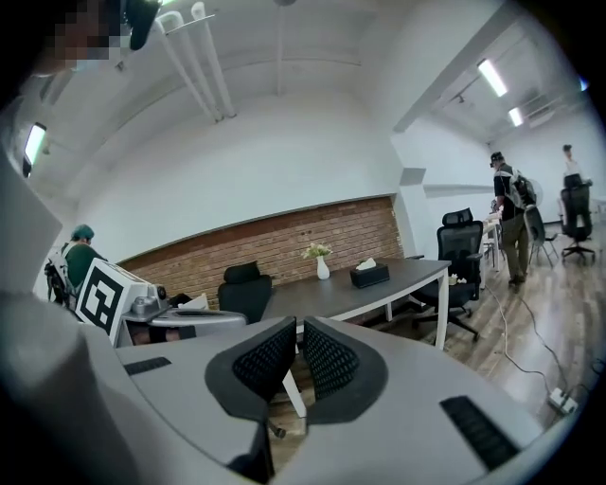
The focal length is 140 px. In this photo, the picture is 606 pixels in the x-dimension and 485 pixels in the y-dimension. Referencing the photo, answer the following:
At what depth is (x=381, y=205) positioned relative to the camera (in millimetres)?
1488

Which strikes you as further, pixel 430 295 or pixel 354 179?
pixel 354 179

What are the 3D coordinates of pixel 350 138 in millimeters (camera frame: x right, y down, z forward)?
(562, -1224, 1344)

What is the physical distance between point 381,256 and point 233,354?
5.491ft

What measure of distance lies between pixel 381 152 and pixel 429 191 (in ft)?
2.92

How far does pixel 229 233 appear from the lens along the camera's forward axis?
4.268 feet

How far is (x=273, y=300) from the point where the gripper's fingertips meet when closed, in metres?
0.88

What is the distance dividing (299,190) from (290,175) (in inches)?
6.95

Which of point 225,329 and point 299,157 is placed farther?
point 299,157

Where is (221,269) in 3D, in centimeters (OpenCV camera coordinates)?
(-77.8, 22.1, 127.5)

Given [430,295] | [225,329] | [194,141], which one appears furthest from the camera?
[194,141]

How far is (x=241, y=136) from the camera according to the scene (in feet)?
3.98

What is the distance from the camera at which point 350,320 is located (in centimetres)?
140.2

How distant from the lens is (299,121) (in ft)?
4.22

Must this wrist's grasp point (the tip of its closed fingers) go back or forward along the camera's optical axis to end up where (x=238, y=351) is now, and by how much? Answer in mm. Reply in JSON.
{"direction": "back", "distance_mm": 51}

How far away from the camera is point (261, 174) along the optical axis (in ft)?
4.02

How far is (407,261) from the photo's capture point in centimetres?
99.3

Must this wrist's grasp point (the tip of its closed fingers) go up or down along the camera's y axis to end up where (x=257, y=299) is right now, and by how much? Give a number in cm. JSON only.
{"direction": "down", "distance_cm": 34.6}

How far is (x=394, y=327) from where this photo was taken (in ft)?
4.04

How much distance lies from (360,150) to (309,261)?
4.450ft

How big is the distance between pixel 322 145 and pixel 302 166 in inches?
13.93

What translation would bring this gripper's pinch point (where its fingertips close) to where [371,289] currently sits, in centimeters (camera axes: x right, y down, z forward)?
(38.6, 17.7, 60.0)

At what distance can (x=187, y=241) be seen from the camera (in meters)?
1.24

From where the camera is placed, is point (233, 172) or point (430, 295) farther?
point (233, 172)

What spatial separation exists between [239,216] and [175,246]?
819mm

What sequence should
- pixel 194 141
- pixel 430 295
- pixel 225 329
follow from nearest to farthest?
pixel 225 329 < pixel 430 295 < pixel 194 141

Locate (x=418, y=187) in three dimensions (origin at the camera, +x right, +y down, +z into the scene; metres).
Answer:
(1.380, -0.706, 1.338)
